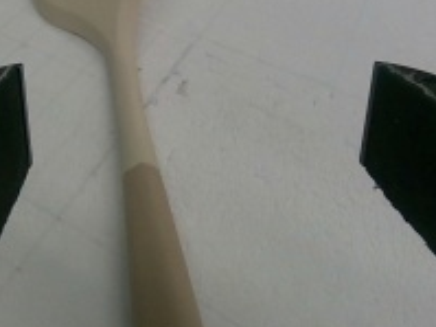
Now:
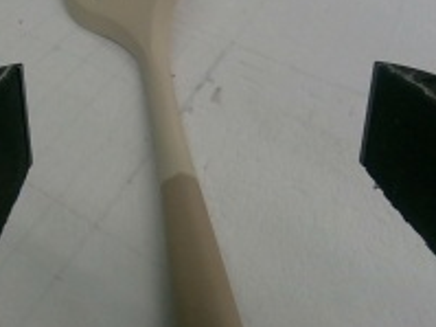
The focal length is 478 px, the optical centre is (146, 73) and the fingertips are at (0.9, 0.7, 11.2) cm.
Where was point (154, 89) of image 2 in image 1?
[120, 82]
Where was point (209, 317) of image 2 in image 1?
[166, 303]
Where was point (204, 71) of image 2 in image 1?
[171, 64]
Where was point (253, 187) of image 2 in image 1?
[215, 176]
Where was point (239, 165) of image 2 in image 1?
[203, 155]
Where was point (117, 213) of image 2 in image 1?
[79, 205]
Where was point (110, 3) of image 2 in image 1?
out of view
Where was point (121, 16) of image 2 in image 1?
[88, 12]
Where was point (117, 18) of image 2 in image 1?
[84, 14]
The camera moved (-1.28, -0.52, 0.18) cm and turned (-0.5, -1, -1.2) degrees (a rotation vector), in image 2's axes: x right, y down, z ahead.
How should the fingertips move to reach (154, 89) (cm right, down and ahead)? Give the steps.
Same point in image 1: (120, 82)
Lens distortion: small
Without the rotation = (120, 82) rotated by (0.5, 1, 1.2) degrees = (128, 77)
Disparity in x = 128 - 154 = -26 px
Pixels from centre = 128 - 146 = -18 px
Depth = (focal length · move right - pixels from centre · move ahead) / disparity = (478 · (-1.28) - (-18) · 0.18) / (-26) = (-611.84 - (-3.24)) / (-26) = -608.6 / (-26) = 23.4 cm
Right of the camera = (x - centre x) · depth / focal length = (154 - 146) · 23.4 / 478 = 0.4 cm
Down from the camera = (y - centre y) · depth / focal length = (89 - 73) · 23.4 / 478 = 0.8 cm
From the fingertips = (right, down, depth) - fingertips = (0.4, 0.8, 23.4) - (0.9, 0.7, 11.2) = (-0.5, 0.1, 12.2) cm
Would closing now pinch that exact spot? no
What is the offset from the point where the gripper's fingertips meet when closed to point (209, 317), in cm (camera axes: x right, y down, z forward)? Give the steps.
Same point in image 1: (166, 303)
Lens distortion: small
Without the rotation = (166, 303) rotated by (0.5, 1, 1.2) degrees = (169, 299)
Disparity in x = 169 - 209 = -40 px
Pixels from centre = 169 - 146 = 23 px
Depth = (focal length · move right - pixels from centre · move ahead) / disparity = (478 · (-1.28) - 23 · 0.18) / (-40) = (-611.84 - 4.14) / (-40) = -615.98 / (-40) = 15.4 cm
Right of the camera = (x - centre x) · depth / focal length = (209 - 146) · 15.4 / 478 = 2.0 cm
Down from the camera = (y - centre y) · depth / focal length = (317 - 73) · 15.4 / 478 = 7.9 cm
From the fingertips = (right, down, depth) - fingertips = (2.0, 7.9, 15.4) - (0.9, 0.7, 11.2) = (1.1, 7.2, 4.2) cm
Would closing now pinch that exact spot? no
